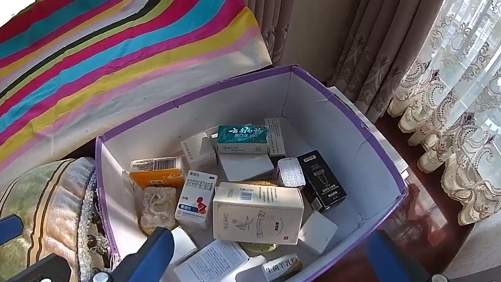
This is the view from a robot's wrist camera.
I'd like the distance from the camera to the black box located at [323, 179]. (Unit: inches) Its depth is about 12.4 in.
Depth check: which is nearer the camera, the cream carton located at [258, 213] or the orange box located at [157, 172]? Should be the cream carton.
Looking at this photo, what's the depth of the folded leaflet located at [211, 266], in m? The folded leaflet located at [211, 266] sits about 0.245 m away.
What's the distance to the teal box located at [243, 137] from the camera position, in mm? The camera is 315 mm from the teal box located at [243, 137].
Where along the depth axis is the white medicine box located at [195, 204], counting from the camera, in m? 0.277 m.
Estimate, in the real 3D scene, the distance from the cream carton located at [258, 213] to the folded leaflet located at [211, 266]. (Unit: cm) I'd say 8.8 cm.
